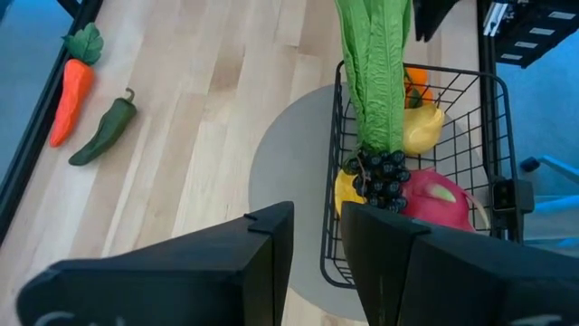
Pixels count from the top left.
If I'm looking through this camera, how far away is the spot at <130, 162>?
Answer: 46.8 cm
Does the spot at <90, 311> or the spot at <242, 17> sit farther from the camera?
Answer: the spot at <242, 17>
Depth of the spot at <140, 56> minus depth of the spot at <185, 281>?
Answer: 49.3 cm
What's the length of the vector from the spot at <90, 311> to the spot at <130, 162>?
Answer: 49.1 cm
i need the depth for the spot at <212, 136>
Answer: 48.7 cm
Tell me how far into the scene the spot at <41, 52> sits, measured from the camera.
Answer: 52.0 cm
